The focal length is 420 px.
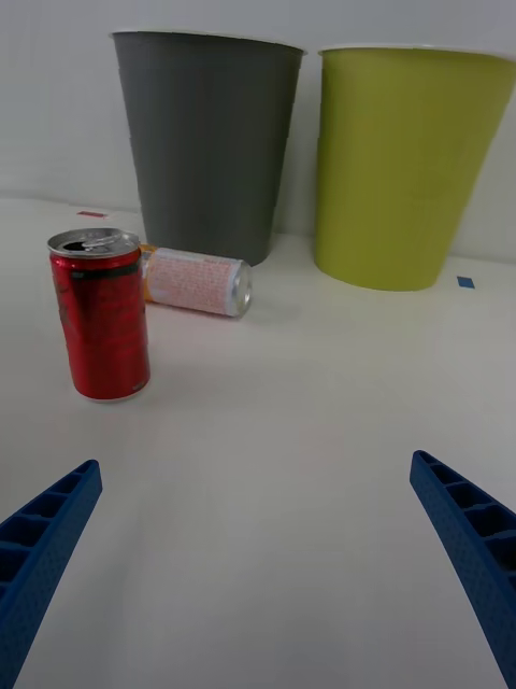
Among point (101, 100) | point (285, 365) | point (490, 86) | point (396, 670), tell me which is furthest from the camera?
point (101, 100)

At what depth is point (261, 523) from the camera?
0.215 m

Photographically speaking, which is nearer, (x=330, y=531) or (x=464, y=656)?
(x=464, y=656)

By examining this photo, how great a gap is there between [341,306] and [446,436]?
0.196 meters

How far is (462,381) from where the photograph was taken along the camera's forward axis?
0.337m

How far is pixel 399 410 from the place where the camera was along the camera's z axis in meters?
0.301

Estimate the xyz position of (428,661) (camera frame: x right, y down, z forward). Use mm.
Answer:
(69, 126, 167)

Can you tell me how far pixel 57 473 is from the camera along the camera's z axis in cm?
23.3

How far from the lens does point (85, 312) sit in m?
0.245

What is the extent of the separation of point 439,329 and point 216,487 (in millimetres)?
285

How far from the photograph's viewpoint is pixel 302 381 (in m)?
0.322

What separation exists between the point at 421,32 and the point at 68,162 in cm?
54.7

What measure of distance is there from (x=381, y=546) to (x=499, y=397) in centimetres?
17.8

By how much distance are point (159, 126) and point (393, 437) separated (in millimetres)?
362

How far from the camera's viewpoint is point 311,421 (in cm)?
28.4

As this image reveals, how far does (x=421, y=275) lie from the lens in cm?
48.4

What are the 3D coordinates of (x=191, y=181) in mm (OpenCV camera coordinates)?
(-68, -172, 441)

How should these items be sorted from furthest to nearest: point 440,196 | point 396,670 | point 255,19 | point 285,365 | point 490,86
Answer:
1. point 255,19
2. point 440,196
3. point 490,86
4. point 285,365
5. point 396,670

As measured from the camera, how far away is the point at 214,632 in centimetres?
17.1

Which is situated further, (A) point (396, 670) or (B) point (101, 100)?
(B) point (101, 100)

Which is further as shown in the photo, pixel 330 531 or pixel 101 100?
pixel 101 100

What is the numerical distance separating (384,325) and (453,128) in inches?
7.57

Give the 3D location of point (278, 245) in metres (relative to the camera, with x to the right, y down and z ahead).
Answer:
(0.032, -0.141, 0.598)
